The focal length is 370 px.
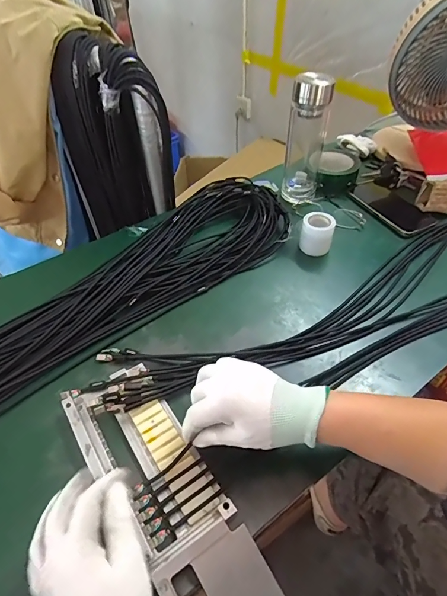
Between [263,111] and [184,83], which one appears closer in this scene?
[263,111]

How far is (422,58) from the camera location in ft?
1.844

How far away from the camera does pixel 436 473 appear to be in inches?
12.62

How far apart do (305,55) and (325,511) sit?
1466mm

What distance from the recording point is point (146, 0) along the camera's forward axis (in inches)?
69.92

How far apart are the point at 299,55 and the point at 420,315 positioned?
130.5 centimetres

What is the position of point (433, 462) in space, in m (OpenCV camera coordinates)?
(0.183, 0.144, 0.319)

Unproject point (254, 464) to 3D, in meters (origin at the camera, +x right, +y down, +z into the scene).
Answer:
(0.031, 0.167, 0.366)

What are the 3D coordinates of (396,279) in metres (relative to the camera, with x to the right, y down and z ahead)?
(0.259, -0.027, 0.547)

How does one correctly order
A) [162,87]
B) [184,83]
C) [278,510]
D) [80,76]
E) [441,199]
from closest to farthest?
[278,510] → [80,76] → [441,199] → [184,83] → [162,87]

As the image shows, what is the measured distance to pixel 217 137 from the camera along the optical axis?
6.389ft

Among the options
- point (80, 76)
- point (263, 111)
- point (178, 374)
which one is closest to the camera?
point (178, 374)

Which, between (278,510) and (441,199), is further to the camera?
(441,199)

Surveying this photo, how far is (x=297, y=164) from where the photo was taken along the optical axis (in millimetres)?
685

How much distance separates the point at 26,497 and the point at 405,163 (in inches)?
31.10

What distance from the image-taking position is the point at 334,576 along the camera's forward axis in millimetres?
921

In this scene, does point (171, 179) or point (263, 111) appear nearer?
point (171, 179)

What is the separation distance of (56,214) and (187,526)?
61.2 cm

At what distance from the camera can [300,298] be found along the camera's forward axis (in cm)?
53.5

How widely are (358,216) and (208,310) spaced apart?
317 mm

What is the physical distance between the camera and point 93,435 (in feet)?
1.274

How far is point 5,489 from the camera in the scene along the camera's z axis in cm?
35.9

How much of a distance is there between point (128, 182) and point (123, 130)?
0.088 m
